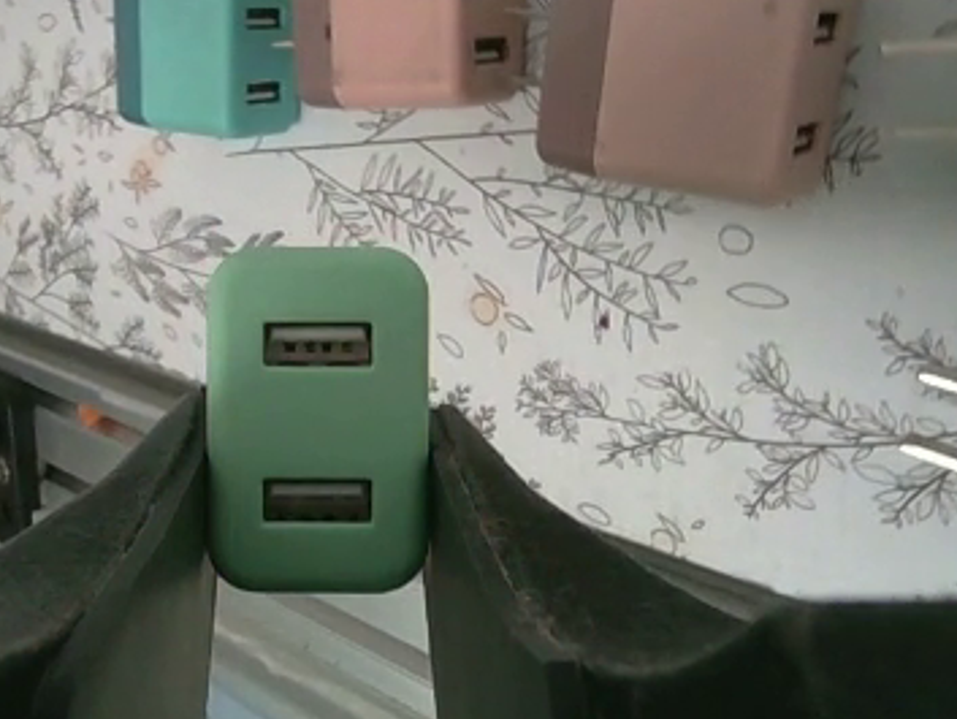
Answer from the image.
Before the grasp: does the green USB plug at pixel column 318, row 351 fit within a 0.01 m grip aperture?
Nope
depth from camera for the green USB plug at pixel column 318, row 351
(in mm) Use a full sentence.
From where the picture was taken, the green USB plug at pixel column 318, row 351 is about 122 mm away.
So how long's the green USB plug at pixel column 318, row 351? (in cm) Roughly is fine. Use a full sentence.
The physical length of the green USB plug at pixel column 318, row 351 comes to roughly 4 cm.
